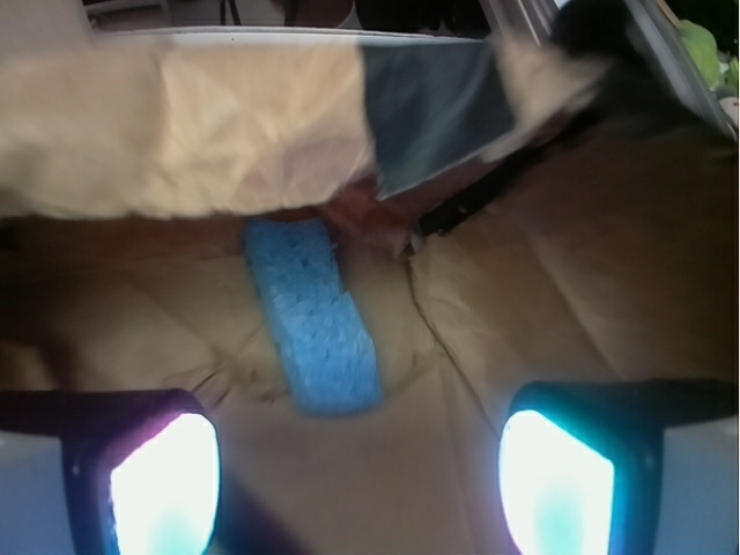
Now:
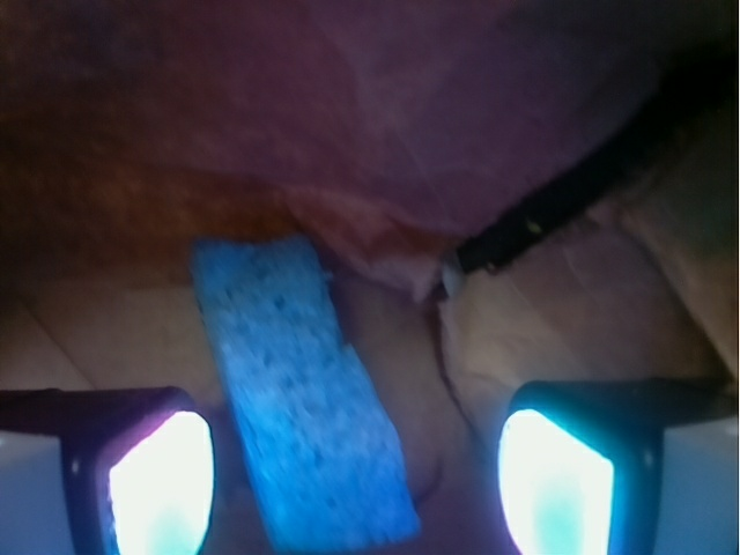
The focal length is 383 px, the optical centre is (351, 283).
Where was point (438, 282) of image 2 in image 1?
[408, 243]
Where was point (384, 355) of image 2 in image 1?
[372, 292]
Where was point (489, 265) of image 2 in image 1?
[439, 230]
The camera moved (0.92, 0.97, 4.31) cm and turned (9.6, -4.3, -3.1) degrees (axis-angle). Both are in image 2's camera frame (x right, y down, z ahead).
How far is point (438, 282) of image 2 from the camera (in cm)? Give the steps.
Same point in image 1: (408, 243)
Lens distortion: small
Corrected for the turn = (408, 243) rotated by (-9.6, 4.3, 3.1) degrees = (438, 311)
Shift in y = 311 − 282 = 29 px
Pixels from centre = 311 − 283 = 28 px
Depth = (focal length × move down − pixels from centre × move ahead) / shift = (383 × 0.97 − 28 × 4.31) / 29 = (371.51 − 120.68) / 29 = 250.83 / 29 = 8.6 cm
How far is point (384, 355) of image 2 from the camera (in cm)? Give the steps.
Same point in image 1: (372, 292)
Lens distortion: small
Corrected for the turn = (372, 292) rotated by (-9.6, 4.3, 3.1) degrees = (399, 359)
Shift in x = 399 − 384 = 15 px
Pixels from centre = 399 − 351 = 48 px
Depth = (focal length × move right − pixels from centre × move ahead) / shift = (383 × 0.92 − 48 × 4.31) / 15 = (352.36 − 206.88) / 15 = 145.48 / 15 = 9.7 cm
